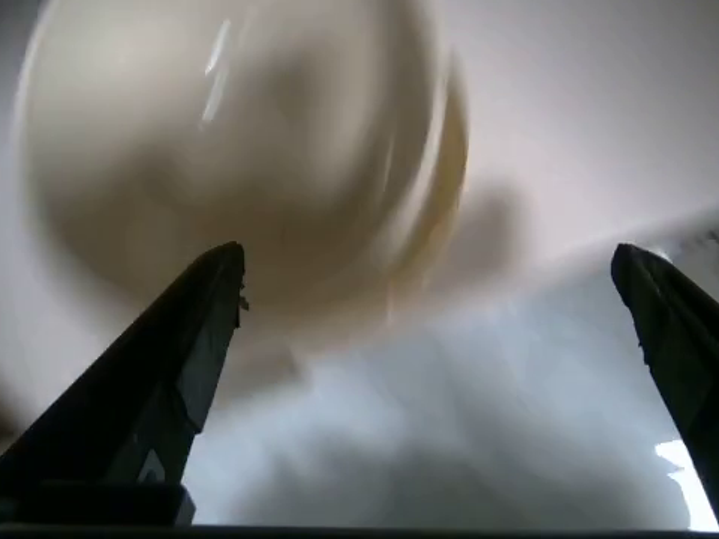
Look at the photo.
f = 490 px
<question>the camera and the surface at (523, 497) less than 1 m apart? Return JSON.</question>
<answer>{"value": true}</answer>
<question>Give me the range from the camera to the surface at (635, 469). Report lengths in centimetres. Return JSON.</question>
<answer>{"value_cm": 53}</answer>
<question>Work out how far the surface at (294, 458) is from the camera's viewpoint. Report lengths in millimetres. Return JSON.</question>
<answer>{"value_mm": 657}</answer>
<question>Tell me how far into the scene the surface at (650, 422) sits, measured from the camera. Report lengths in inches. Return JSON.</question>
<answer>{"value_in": 21}</answer>
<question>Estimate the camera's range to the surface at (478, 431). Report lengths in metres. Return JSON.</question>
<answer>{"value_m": 0.58}</answer>
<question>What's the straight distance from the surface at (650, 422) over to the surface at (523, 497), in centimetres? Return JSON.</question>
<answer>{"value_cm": 17}</answer>
